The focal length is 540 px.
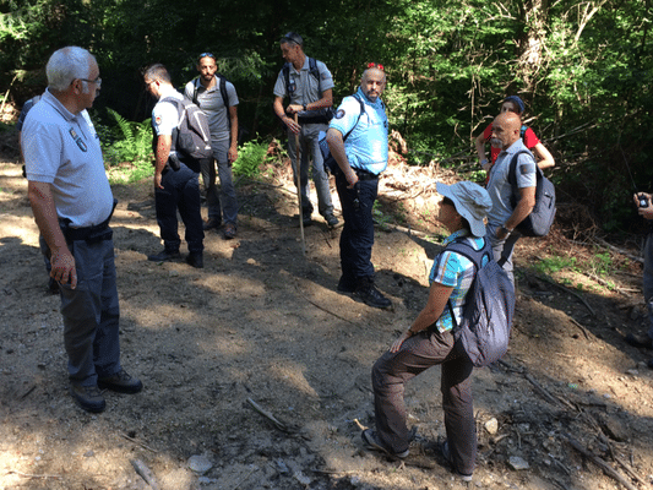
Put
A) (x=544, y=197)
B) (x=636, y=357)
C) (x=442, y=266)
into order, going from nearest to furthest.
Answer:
(x=442, y=266) < (x=544, y=197) < (x=636, y=357)

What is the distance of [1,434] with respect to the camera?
11.2ft

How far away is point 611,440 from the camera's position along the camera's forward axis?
409 centimetres

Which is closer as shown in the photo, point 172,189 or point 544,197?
point 544,197

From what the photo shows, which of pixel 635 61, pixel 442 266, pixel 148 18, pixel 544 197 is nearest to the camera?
pixel 442 266

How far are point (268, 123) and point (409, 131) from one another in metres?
3.26

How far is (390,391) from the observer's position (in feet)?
10.9

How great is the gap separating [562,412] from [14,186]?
9.18m

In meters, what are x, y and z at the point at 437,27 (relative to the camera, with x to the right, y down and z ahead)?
(2.29, -4.47, 11.12)

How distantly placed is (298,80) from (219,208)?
2.08 metres

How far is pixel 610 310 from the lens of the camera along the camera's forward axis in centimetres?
669

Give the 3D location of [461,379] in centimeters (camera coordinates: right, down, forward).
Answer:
(81, 80, 323)

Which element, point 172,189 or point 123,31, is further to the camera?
point 123,31

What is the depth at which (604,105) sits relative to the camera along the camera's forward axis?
30.8 feet

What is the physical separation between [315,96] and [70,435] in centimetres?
496

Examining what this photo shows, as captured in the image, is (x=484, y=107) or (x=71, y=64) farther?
(x=484, y=107)

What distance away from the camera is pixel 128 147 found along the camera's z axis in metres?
11.2

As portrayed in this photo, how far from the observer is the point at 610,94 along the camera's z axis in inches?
367

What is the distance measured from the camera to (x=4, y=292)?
5356 millimetres

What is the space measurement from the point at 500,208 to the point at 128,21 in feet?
29.6

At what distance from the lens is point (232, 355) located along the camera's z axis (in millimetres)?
4638

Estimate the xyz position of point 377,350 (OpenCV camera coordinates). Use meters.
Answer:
(0.47, 0.98, 4.98)

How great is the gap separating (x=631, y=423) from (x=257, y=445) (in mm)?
3033
